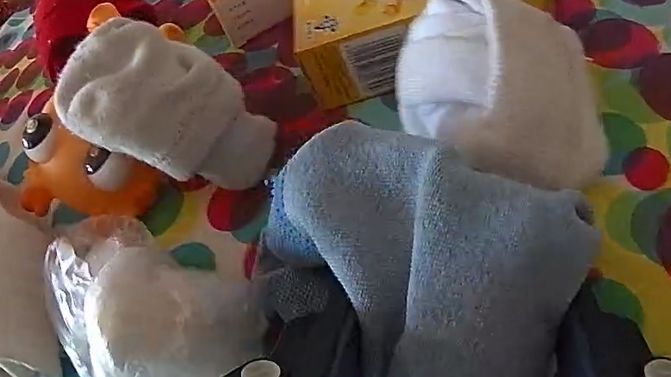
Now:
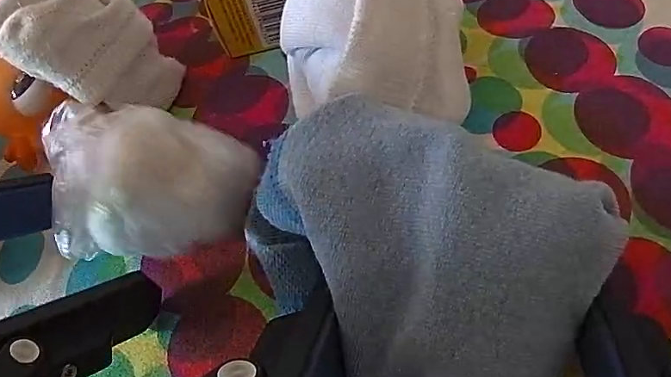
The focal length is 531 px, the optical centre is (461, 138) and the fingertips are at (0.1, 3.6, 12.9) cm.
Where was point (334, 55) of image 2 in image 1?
[473, 109]
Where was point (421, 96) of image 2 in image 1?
[561, 145]
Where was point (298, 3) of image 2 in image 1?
[420, 55]
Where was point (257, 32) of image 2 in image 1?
[354, 81]
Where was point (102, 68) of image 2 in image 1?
[193, 138]
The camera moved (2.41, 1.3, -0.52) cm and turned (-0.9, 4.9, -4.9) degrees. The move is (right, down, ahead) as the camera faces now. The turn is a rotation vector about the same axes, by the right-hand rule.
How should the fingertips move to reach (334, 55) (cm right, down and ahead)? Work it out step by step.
Match in image 1: (473, 109)
Lens distortion: small
With the camera's turn undone = (473, 109) rotated by (0.9, -4.9, 4.9) degrees = (430, 100)
Shift in x = 430 - 334 = 96 px
Pixels from centre = 430 - 461 = -31 px
Depth = (focal length * move right - pixels from centre * move ahead) / shift = (531 * 2.41 - (-31) * (-0.52)) / 96 = (1279.71 - 16.12) / 96 = 1263.59 / 96 = 13.2 cm
Right of the camera = (x - centre x) * depth / focal length = (334 - 461) * 13.2 / 531 = -3.2 cm
Down from the camera = (y - centre y) * depth / focal length = (55 - 138) * 13.2 / 531 = -2.1 cm
From the fingertips = (right, down, depth) - fingertips = (-3.2, -2.1, 13.2) - (0.1, 3.6, 12.9) = (-3.3, -5.7, 0.3) cm
If I closed now, would that point be between the fingertips? no
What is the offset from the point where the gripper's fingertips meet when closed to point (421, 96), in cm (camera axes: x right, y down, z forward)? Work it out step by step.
Match in image 1: (561, 145)
Lens distortion: small
With the camera's turn undone = (561, 145) rotated by (0.9, -4.9, 4.9) degrees = (514, 143)
Shift in x = 514 - 421 = 93 px
Pixels from centre = 514 - 461 = 53 px
Depth = (focal length * move right - pixels from centre * move ahead) / shift = (531 * 2.41 - 53 * (-0.52)) / 93 = (1279.71 - (-27.56)) / 93 = 1307.27 / 93 = 14.1 cm
Right of the camera = (x - centre x) * depth / focal length = (421 - 461) * 14.1 / 531 = -1.1 cm
Down from the camera = (y - centre y) * depth / focal length = (96 - 138) * 14.1 / 531 = -1.1 cm
From the fingertips = (right, down, depth) - fingertips = (-1.1, -1.1, 14.1) - (0.1, 3.6, 12.9) = (-1.2, -4.7, 1.2) cm
If I closed now, would that point be between the fingertips? no
